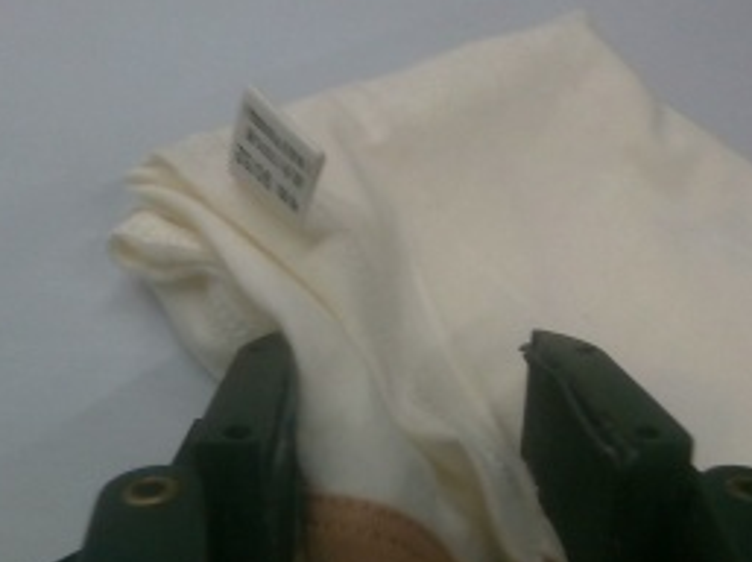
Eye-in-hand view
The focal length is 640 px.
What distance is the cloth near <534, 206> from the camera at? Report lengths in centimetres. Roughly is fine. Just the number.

14

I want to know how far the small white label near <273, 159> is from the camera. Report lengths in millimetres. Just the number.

90

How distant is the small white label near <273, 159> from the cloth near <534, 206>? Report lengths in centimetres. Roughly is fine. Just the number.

7

